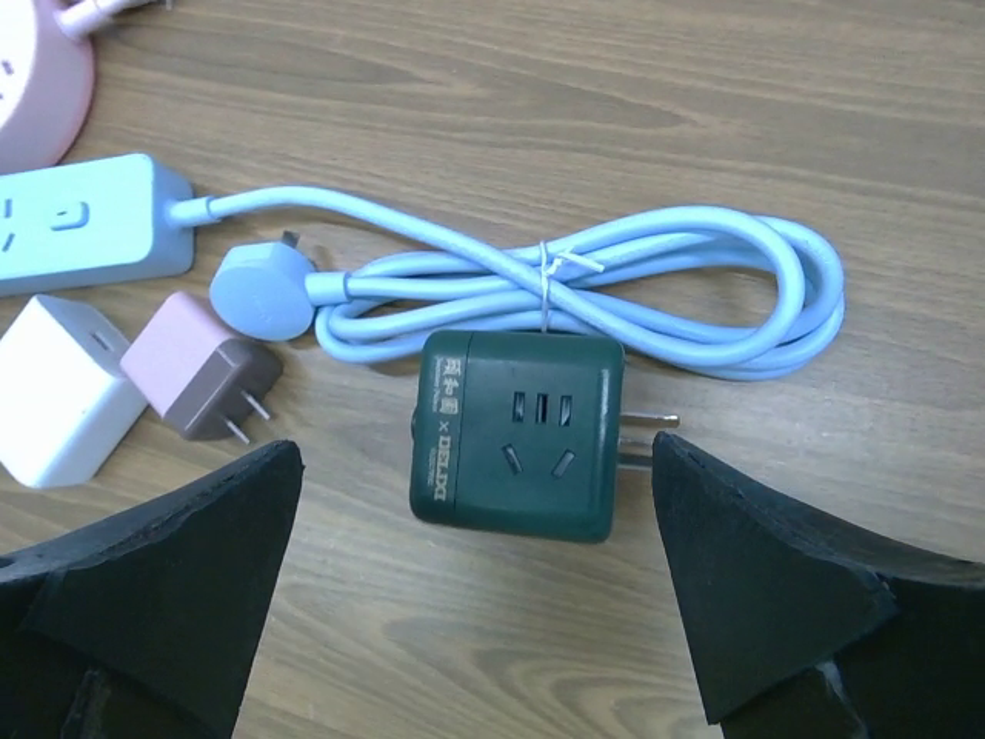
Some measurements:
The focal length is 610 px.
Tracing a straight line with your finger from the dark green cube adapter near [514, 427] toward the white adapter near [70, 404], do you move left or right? left
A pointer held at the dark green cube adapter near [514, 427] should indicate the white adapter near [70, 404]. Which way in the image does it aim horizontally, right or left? left
